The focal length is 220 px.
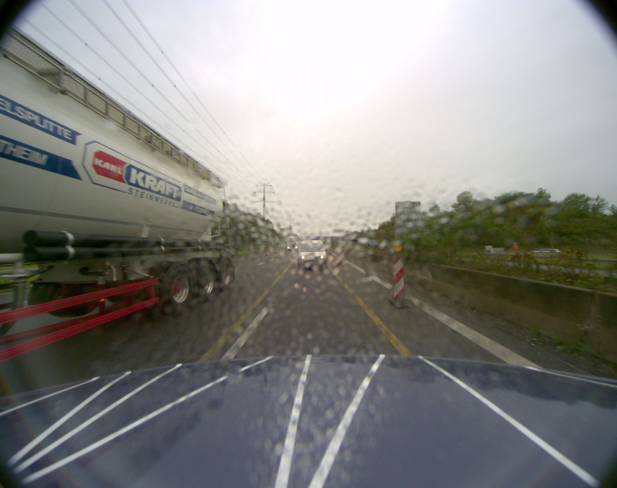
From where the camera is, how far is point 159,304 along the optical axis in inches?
160

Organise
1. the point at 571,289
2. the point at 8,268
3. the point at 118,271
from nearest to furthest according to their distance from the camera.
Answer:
the point at 8,268 → the point at 118,271 → the point at 571,289

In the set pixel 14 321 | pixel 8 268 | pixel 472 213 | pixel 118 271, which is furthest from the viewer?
pixel 472 213

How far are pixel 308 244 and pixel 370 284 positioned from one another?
6.54 m

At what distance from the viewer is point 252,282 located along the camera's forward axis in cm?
977

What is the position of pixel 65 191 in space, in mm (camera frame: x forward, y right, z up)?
(2518, -2837, 638)

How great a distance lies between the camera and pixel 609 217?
52310mm

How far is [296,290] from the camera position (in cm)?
791

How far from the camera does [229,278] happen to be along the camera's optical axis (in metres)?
7.55

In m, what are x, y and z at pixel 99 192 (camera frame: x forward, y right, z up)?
(2.92, -2.83, 0.72)

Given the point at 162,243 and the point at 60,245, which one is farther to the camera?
the point at 162,243

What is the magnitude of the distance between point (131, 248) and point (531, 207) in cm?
8902

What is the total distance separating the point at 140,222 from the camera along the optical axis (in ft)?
12.2

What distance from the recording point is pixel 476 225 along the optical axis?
58.4 meters

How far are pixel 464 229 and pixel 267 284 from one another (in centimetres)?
6728

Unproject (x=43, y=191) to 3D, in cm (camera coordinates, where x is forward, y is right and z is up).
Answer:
(232, -285, 59)

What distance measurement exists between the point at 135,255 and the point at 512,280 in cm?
733

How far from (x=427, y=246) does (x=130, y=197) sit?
26.3ft

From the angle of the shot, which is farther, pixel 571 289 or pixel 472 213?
pixel 472 213

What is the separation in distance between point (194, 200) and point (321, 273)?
26.9 ft

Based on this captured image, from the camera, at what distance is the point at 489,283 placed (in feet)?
14.7

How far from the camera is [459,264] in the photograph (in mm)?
8233

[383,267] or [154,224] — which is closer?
[154,224]
